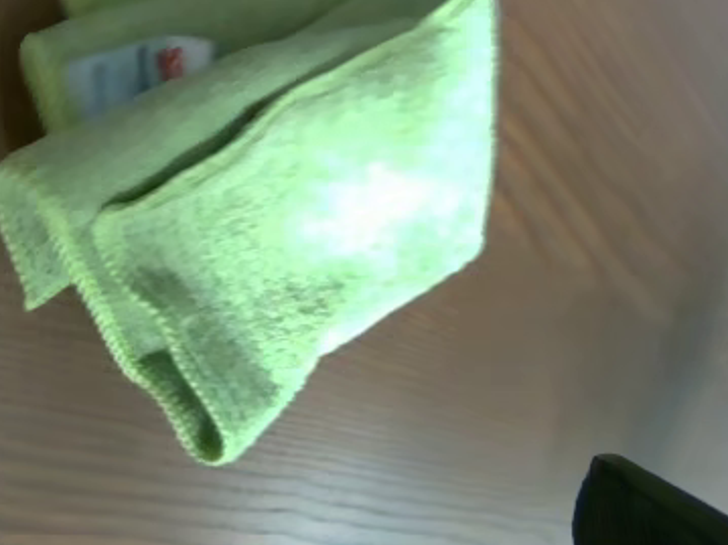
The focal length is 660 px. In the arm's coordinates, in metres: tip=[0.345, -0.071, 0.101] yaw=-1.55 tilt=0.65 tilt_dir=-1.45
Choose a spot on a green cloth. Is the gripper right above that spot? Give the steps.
Green cloth: pixel (256, 203)
Spot straight below the gripper: (44, 275)
Error right in the image ~ 0.059 m
Error up in the image ~ 0.010 m
Image right, in the arm's axes = (cos(yaw), sin(yaw)) = (cos(-1.55), sin(-1.55)) = (0.021, -1.000)
Image up, in the arm's axes = (-sin(yaw), cos(yaw)) = (1.000, 0.021)
Move = error right * image right + error up * image up = 0.059 * (0.021, -1.000) + 0.010 * (1.000, 0.021) = (0.011, -0.059) m
Target = tip + move = (0.345, -0.071) + (0.011, -0.059) = (0.356, -0.130) m
Length of the move = sqrt(0.011**2 + (-0.059)**2) = 0.060 m
Lined up (within 0.02 m)? 0.060 >= 0.02, so no
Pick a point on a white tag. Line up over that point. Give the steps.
White tag: pixel (112, 75)
Spot straight below the gripper: (44, 275)
Error right in the image ~ 0.024 m
Error up in the image ~ 0.046 m
Image right, in the arm's axes = (cos(yaw), sin(yaw)) = (cos(-1.55), sin(-1.55)) = (0.021, -1.000)
Image up, in the arm's axes = (-sin(yaw), cos(yaw)) = (1.000, 0.021)
Move = error right * image right + error up * image up = 0.024 * (0.021, -1.000) + 0.046 * (1.000, 0.021) = (0.047, -0.023) m
Target = tip + move = (0.345, -0.071) + (0.047, -0.023) = (0.392, -0.094) m
Length of the move = sqrt(0.047**2 + (-0.023)**2) = 0.052 m
Already lined up (within 0.02 m)? 0.052 >= 0.02, so no
